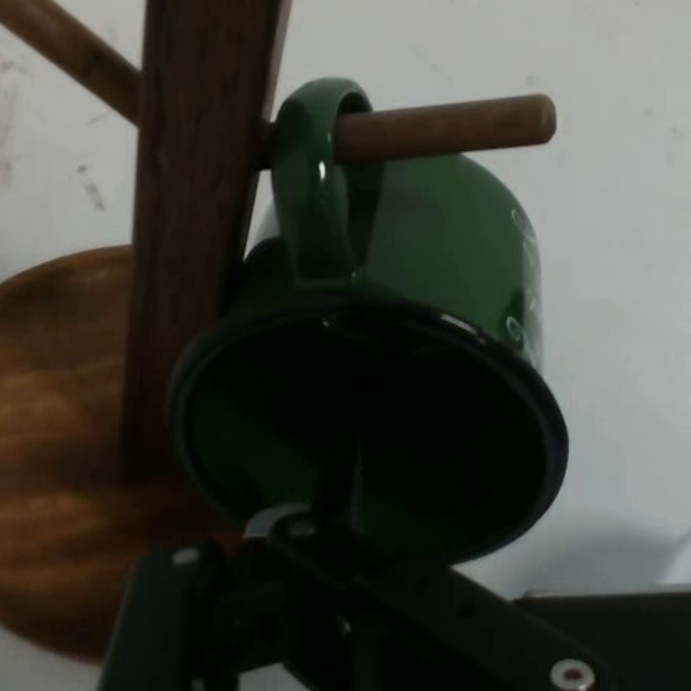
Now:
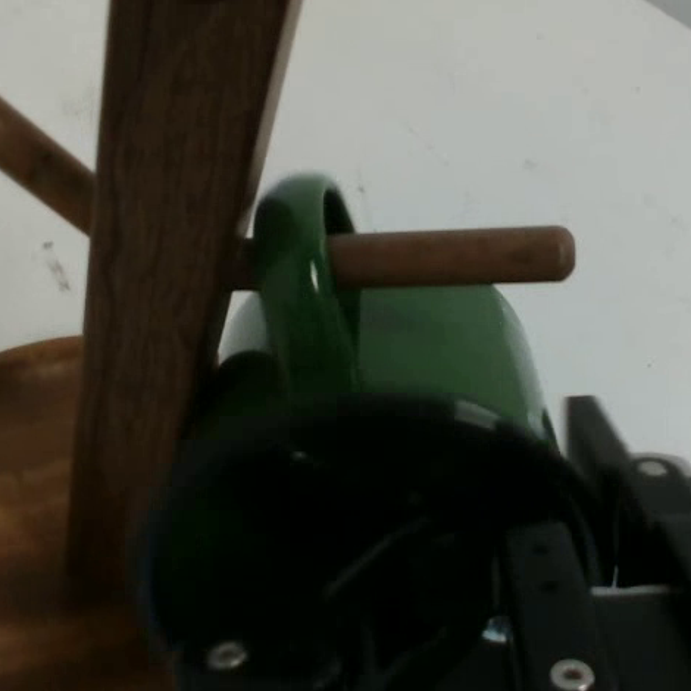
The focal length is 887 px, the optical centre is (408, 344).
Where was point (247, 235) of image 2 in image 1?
[271, 120]
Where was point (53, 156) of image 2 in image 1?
[102, 51]
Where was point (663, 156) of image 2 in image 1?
[662, 70]
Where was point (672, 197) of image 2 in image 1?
[671, 109]
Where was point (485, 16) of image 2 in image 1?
out of view
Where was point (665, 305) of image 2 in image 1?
[664, 211]
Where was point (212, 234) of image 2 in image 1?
[243, 113]
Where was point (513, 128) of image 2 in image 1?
[515, 48]
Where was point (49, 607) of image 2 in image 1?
[110, 479]
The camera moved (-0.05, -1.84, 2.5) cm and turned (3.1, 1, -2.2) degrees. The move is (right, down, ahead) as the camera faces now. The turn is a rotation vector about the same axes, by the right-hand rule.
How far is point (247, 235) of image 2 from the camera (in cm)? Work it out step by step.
Match in image 1: (271, 120)
Lens distortion: small
With the camera's turn undone = (271, 120) rotated by (-3.1, -1, 2.2) degrees = (265, 165)
Disparity in y = 165 − 235 = -70 px
Pixels from centre = 165 − 344 = -179 px
Depth = (focal length × move down − pixels from centre × move ahead) / disparity = (887 × (-1.84) − (-179) × 2.5) / (-70) = (-1632.08 − (-447.5)) / (-70) = -1184.58 / (-70) = 16.9 cm
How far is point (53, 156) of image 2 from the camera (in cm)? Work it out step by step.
Match in image 1: (102, 51)
Lens distortion: small
With the camera's turn undone = (102, 51) rotated by (-3.1, -1, 2.2) degrees = (100, 90)
Disparity in y = 90 − 156 = -66 px
Pixels from centre = 90 − 344 = -254 px
Depth = (focal length × move down − pixels from centre × move ahead) / disparity = (887 × (-1.84) − (-254) × 2.5) / (-66) = (-1632.08 − (-635)) / (-66) = -997.08 / (-66) = 15.1 cm
